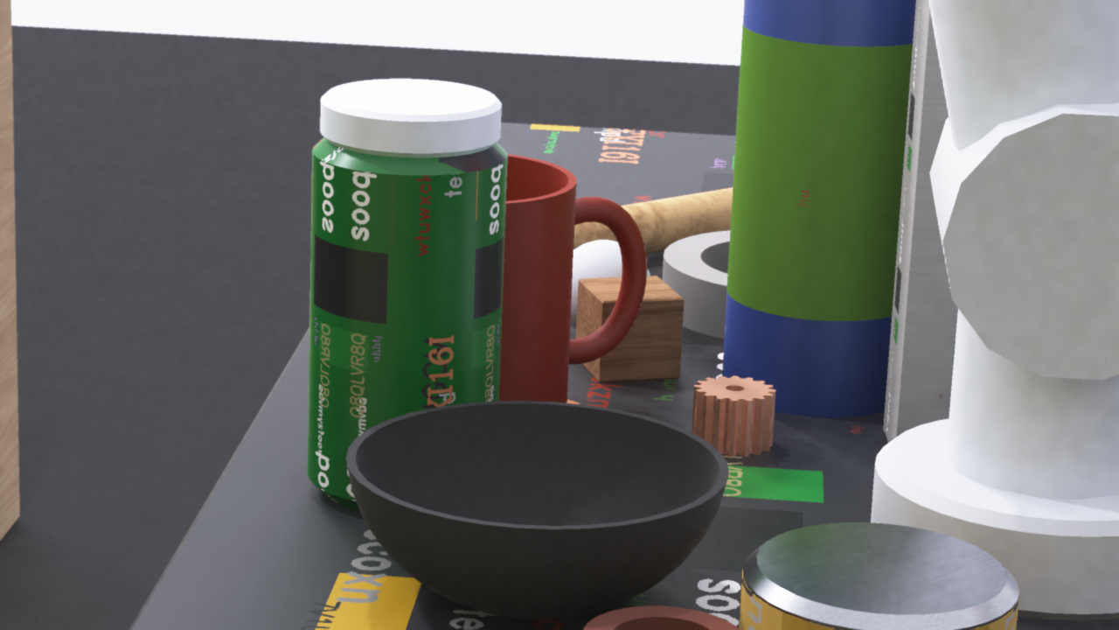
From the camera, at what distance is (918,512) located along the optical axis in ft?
3.02

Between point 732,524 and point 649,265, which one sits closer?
point 732,524

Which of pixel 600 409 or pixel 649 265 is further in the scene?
pixel 649 265

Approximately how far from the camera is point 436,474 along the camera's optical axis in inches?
37.30

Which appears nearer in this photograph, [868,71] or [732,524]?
[732,524]

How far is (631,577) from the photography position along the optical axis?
86.7 centimetres

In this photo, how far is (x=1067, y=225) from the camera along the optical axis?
2.877ft

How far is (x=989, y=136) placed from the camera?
35.05 inches

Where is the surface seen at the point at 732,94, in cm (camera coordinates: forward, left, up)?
(532.7, -33.3, 42.6)

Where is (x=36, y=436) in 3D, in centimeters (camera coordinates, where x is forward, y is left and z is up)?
(325.3, 61.7, -14.3)

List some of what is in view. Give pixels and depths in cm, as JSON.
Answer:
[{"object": "gear", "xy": [734, 415], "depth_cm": 104.7}, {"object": "block", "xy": [645, 336], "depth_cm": 113.3}]

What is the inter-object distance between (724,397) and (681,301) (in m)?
0.09

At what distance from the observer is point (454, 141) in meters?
0.94

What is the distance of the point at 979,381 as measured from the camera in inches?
36.32

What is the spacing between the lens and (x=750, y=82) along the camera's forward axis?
1087mm

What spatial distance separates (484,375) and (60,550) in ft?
6.60

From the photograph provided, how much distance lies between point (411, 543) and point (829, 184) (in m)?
0.29

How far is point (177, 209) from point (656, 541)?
3506mm
